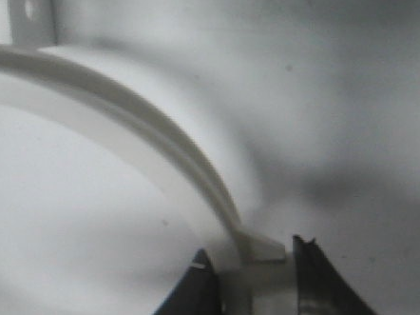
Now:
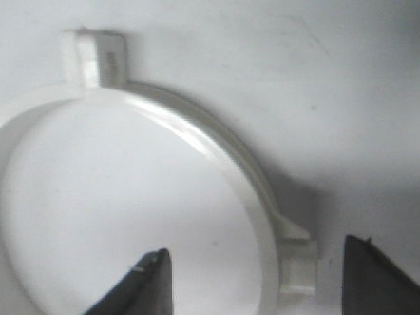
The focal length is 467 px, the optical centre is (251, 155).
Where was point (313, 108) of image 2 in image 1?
[288, 68]
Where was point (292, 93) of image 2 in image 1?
[264, 50]
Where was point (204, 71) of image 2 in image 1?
[161, 17]
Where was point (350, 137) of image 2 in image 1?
[329, 105]
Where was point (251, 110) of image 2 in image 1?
[215, 68]
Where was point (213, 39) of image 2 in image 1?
out of view
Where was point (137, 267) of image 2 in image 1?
on the gripper
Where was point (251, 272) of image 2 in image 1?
hidden
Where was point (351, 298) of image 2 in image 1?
on the gripper
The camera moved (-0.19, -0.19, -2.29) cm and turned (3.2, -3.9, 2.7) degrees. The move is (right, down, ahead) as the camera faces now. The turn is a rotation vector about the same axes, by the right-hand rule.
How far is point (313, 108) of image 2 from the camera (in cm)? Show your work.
Match in image 1: (288, 68)
Lens distortion: small
Corrected for the turn = (288, 68) rotated by (-3.2, 3.9, -2.7) degrees = (316, 92)
Shift in y = 92 − 108 = -16 px
Pixels from centre = 92 − 155 = -63 px
Depth = (focal length × move down − pixels from centre × move ahead) ÷ shift = (467 × (-0.19) − (-63) × (-2.29)) ÷ (-16) = (-88.73 − 144.27) ÷ (-16) = -233 ÷ (-16) = 14.6 cm
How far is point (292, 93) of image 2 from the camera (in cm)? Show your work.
Match in image 1: (264, 50)
Lens distortion: small
Corrected for the turn = (264, 50) rotated by (-3.2, 3.9, -2.7) degrees = (291, 76)
Shift in y = 76 − 93 = -17 px
Pixels from centre = 76 − 155 = -79 px
Depth = (focal length × move down − pixels from centre × move ahead) ÷ shift = (467 × (-0.19) − (-79) × (-2.29)) ÷ (-17) = (-88.73 − 180.91) ÷ (-17) = -269.64 ÷ (-17) = 15.9 cm
